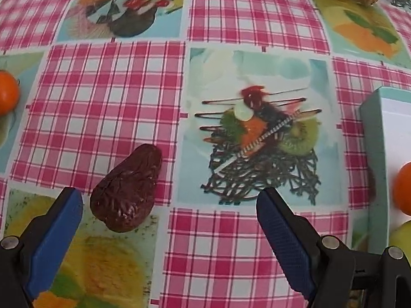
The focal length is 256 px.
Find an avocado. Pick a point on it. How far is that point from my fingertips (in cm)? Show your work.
Where the fingertips would meet: pixel (169, 193), depth: about 12.9 cm
Avocado: pixel (127, 190), depth: about 12.9 cm
Ahead = object depth - fingertip depth = 12.9 - 12.9 = 0.0 cm
Right of the fingertips: about -2.2 cm
Down from the fingertips: about -0.1 cm
Total distance = sqrt(ahead^2 + right^2 + down^2) = sqrt(0.0^2 + (-2.2)^2 + (-0.1)^2) = 2.2 cm
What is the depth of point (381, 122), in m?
0.124
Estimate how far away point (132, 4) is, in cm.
21.7
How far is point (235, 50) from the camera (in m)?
0.186
